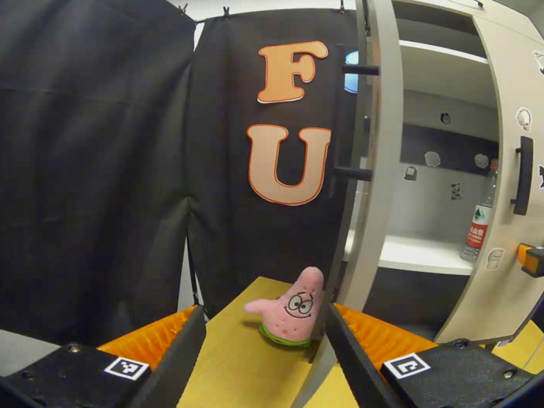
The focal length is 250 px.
**How far off is the point at (x=125, y=102) from whoever took this picture?**
61.5 cm

**From the viewpoint of this shot, is the point at (x=169, y=186) under 100 cm away? Reply YES or NO.**
YES

**Could you estimate how far the point at (x=97, y=257) is from the camera?**
58.8 cm

